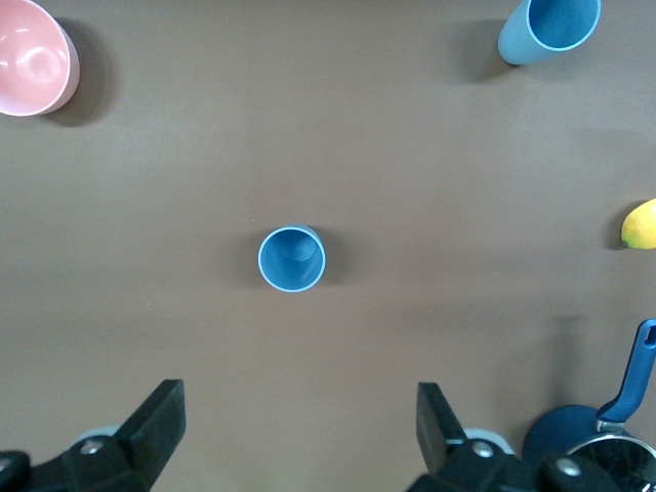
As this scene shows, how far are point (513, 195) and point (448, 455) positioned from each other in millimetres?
515

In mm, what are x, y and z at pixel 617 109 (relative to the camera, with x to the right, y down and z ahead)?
(390, -188, 534)

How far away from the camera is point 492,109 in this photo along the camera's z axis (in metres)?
0.534

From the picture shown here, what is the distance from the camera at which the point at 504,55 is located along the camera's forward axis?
51.4 cm

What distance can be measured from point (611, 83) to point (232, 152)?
520 mm

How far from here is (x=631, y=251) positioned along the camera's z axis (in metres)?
0.572

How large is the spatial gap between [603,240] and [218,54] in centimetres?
59.6

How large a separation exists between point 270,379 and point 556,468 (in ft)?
1.822

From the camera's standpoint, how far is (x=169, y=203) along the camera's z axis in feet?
1.825

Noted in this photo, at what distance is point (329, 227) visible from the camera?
1.850 ft

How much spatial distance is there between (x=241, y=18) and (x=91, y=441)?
53.7 cm

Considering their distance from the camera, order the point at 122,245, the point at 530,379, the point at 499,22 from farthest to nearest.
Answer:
1. the point at 530,379
2. the point at 122,245
3. the point at 499,22

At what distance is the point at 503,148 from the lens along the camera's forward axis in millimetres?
544

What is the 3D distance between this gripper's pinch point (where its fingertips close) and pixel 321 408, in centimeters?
49.3

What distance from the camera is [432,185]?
1.815ft

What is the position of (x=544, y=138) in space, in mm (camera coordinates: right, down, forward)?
(294, -150, 541)

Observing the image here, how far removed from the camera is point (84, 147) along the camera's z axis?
541mm

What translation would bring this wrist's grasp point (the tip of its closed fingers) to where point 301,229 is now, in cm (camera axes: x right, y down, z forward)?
(-2.4, -8.2, 31.6)

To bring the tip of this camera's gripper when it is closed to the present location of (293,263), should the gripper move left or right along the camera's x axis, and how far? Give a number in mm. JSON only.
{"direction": "left", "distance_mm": 41}

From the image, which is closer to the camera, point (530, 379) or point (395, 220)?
point (395, 220)

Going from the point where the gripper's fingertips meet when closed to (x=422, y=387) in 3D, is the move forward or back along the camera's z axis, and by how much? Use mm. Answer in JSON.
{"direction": "back", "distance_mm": 23}

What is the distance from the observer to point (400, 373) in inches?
23.92

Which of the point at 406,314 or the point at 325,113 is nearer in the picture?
the point at 325,113

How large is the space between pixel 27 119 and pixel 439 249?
0.596m

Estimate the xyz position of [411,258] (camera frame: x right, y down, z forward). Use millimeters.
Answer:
(117, 16, 573)

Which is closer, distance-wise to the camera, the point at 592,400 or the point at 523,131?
the point at 523,131

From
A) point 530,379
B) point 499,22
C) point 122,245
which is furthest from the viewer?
point 530,379
